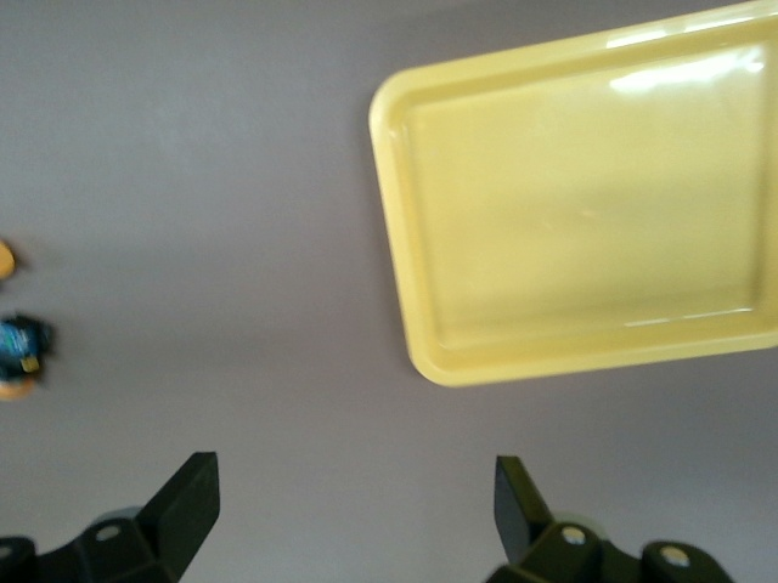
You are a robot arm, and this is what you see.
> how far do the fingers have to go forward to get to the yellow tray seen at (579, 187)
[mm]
Looks like 240 mm.
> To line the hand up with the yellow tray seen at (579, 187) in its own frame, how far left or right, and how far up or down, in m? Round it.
Go 0.17 m right and 0.12 m up.
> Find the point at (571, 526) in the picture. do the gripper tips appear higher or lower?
In the picture, the gripper tips appear higher than the point at (571, 526).
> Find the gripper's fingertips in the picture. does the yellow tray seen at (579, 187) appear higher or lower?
The yellow tray seen at (579, 187) is higher in the picture.
